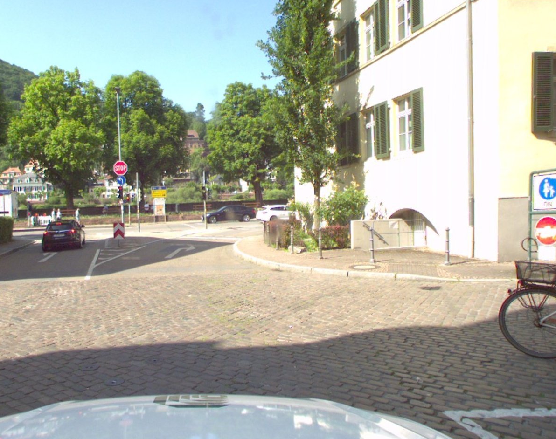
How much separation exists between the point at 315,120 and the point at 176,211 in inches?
1230

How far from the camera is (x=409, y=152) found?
15081 millimetres

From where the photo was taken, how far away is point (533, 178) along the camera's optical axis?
436 inches

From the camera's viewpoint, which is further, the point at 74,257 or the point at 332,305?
the point at 74,257

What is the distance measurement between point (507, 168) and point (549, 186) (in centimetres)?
150

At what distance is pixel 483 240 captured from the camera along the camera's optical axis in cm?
1256

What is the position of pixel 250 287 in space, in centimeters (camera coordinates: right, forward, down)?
(-62, 908, 135)

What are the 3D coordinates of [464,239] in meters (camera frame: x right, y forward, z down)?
(4.67, 13.16, 0.52)

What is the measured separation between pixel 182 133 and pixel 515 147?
3990 centimetres

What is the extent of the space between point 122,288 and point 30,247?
53.8 feet

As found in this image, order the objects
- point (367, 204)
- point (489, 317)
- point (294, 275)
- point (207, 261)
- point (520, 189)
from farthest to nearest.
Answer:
1. point (367, 204)
2. point (207, 261)
3. point (520, 189)
4. point (294, 275)
5. point (489, 317)

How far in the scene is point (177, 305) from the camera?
7.22 meters

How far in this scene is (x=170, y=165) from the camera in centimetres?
4755

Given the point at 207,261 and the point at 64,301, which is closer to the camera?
the point at 64,301

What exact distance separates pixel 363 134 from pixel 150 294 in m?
11.9

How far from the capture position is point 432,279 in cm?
1032

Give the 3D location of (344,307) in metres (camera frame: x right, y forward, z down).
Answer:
(0.91, 7.25, 1.33)

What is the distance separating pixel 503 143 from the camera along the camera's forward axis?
12016 millimetres

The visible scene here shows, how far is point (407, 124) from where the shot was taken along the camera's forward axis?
50.9ft

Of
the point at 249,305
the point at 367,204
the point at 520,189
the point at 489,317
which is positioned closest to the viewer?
the point at 489,317

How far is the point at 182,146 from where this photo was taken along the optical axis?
4833cm

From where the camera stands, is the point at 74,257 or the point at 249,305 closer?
the point at 249,305

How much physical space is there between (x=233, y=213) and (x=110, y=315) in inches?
1347
